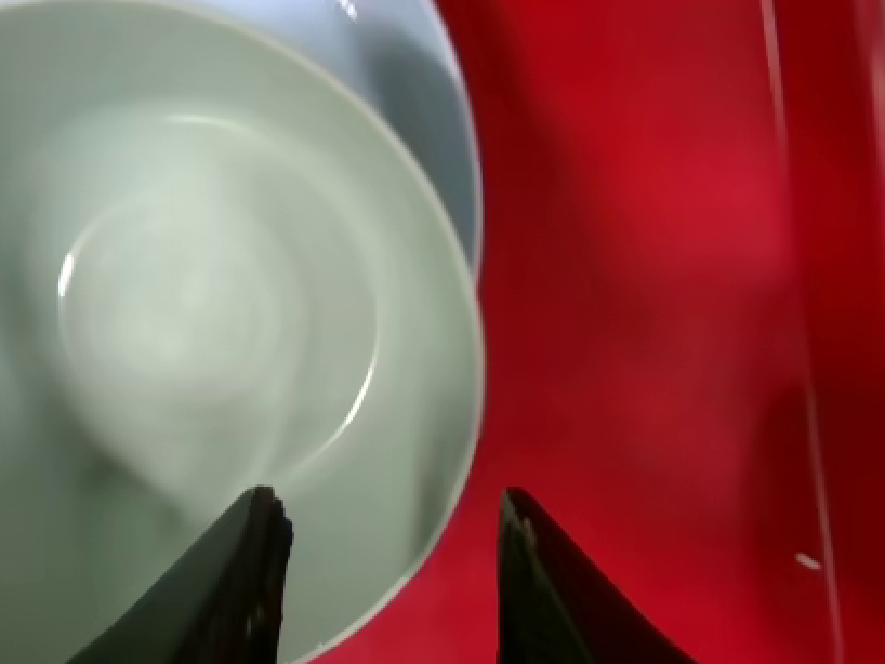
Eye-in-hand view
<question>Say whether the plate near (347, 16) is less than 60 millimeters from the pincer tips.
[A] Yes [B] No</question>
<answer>[B]</answer>
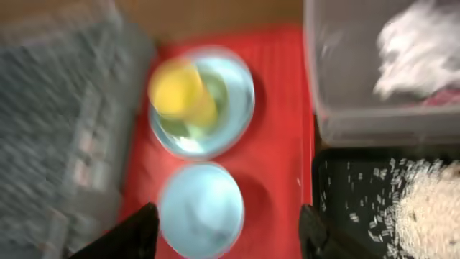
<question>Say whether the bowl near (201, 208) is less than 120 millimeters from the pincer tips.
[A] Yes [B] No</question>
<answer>[B]</answer>
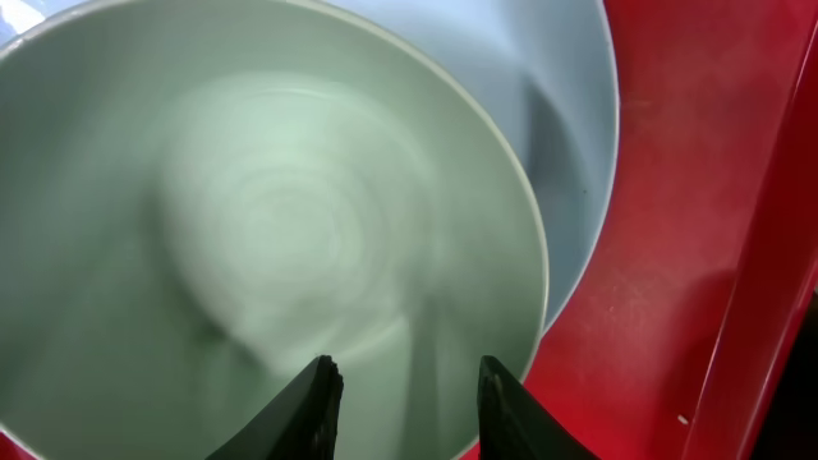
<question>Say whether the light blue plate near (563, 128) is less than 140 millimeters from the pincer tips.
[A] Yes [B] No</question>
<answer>[A]</answer>
